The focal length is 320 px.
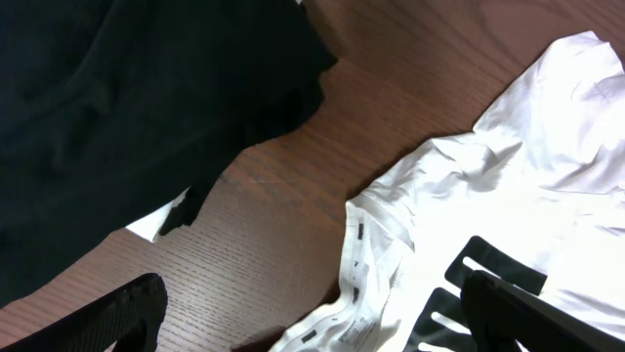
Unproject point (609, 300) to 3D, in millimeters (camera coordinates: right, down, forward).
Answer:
(289, 122, 309)

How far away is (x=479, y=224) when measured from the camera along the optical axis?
11.47 inches

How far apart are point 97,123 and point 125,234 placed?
117mm

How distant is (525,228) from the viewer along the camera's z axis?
298 mm

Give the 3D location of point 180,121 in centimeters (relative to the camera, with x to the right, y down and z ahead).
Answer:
(-7.8, -3.2, 18.2)

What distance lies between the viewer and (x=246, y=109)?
7.53 inches

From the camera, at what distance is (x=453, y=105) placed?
0.29 meters

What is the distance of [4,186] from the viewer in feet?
0.56

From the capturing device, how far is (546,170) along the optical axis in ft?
0.99

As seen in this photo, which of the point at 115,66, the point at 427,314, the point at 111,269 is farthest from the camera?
the point at 427,314

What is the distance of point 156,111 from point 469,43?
0.912 ft

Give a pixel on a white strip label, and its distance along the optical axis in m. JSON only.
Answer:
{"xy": [356, 256], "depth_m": 0.278}

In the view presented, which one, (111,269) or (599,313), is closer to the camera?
(111,269)

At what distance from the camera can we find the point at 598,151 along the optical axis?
1.016ft

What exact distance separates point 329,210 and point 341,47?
0.476ft

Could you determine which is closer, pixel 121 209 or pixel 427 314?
pixel 121 209

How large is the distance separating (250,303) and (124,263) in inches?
4.26

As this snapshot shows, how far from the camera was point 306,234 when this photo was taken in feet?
0.91
